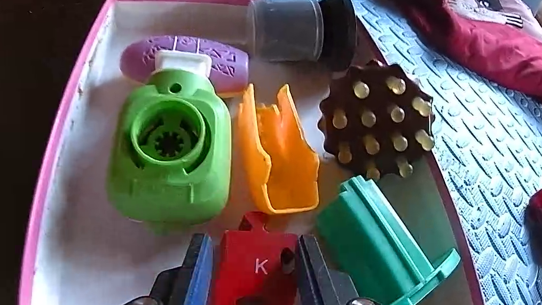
Query: Someone named the side of the brown studded disc that the green toy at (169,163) is on and got it wrong. Which side did they name, right or left? Answer in JSON.
Result: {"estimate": "right"}
Query: False or true: from the camera, it is false that the brown studded disc is right of the green toy? Answer in JSON.
Result: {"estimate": "false"}
